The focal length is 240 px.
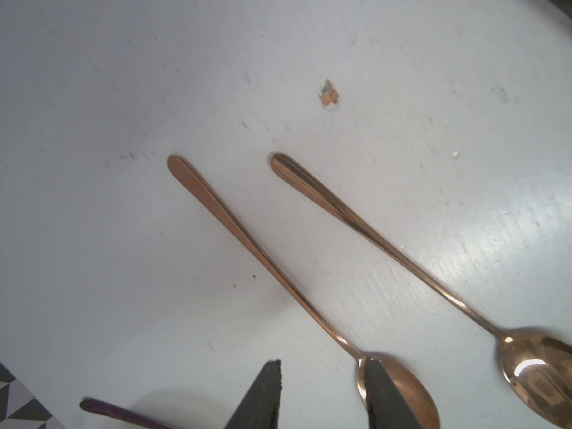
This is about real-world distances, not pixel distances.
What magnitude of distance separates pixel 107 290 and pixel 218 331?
3.51 inches

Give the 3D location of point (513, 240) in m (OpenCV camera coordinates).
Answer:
(0.115, 0.012, 0.110)

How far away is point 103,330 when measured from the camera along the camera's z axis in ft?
0.642

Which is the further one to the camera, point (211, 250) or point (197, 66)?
point (211, 250)

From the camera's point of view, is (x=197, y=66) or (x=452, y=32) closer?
(x=452, y=32)

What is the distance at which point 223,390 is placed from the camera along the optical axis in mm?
177

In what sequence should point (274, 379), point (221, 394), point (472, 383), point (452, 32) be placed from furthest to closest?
1. point (221, 394)
2. point (472, 383)
3. point (452, 32)
4. point (274, 379)

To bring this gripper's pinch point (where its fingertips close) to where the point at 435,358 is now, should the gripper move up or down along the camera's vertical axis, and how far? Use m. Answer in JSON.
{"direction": "down", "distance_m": 0.025}

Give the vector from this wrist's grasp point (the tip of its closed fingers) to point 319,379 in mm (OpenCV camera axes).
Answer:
(13, 48, 63)

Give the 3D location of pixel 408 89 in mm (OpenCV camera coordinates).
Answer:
(58, -54, 111)

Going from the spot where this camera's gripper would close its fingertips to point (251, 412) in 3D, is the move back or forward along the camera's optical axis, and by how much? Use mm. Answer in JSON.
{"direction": "back", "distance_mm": 30}

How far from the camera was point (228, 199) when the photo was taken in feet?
0.479

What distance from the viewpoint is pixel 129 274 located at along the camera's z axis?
178 millimetres

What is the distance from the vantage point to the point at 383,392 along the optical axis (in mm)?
62

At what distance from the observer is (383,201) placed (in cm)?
12.3

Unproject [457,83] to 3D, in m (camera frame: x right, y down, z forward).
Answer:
(0.078, -0.056, 0.105)

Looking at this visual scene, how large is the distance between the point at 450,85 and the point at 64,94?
21.2 cm

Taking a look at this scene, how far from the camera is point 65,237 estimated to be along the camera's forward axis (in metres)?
0.186

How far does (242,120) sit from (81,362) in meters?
0.229

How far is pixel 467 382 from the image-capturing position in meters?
0.130

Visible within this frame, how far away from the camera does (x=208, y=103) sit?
0.454ft

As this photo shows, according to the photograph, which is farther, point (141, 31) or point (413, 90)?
point (141, 31)

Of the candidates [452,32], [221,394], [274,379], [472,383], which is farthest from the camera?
[221,394]

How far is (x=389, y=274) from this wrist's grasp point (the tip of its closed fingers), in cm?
6.7

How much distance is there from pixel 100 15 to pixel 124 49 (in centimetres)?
1.9

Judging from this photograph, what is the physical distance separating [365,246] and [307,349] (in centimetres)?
7.6

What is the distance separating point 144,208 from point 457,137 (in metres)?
0.182
